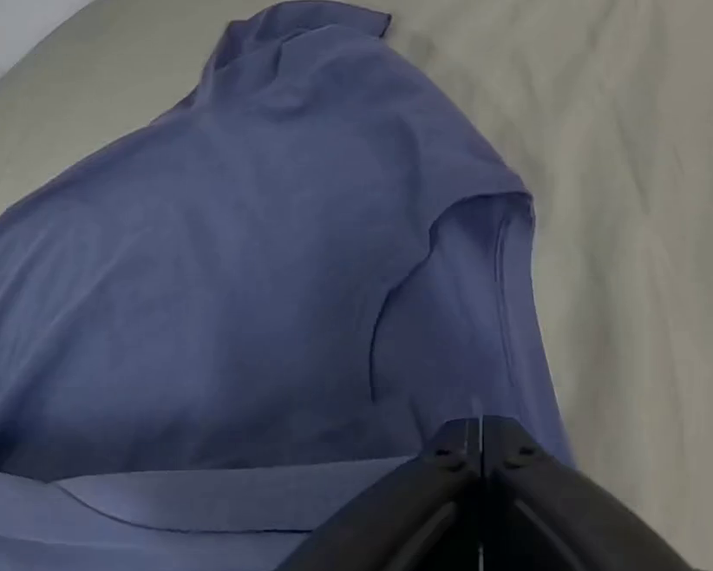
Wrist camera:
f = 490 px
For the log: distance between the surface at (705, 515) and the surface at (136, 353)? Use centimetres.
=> 29.5
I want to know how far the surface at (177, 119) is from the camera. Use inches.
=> 14.8
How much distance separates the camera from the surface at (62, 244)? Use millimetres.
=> 365
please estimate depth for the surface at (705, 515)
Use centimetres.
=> 13.8
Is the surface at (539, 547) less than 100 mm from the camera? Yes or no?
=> Yes.
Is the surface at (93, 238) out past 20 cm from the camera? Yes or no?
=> Yes.
